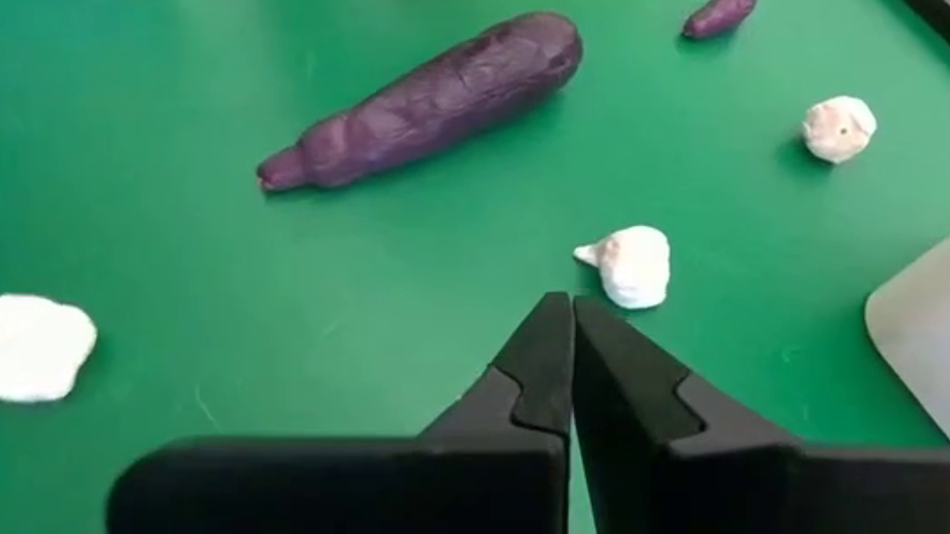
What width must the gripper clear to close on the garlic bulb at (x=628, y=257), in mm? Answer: 29 millimeters
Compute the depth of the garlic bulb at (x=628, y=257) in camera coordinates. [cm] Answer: 23 centimeters
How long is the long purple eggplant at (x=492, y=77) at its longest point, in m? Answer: 0.15 meters
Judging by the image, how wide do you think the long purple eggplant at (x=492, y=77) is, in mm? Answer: 35 millimeters
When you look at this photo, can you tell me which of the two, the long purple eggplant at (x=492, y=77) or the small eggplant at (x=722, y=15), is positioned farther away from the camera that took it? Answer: The small eggplant
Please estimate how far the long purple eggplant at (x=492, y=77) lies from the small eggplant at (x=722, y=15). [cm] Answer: 17 centimeters
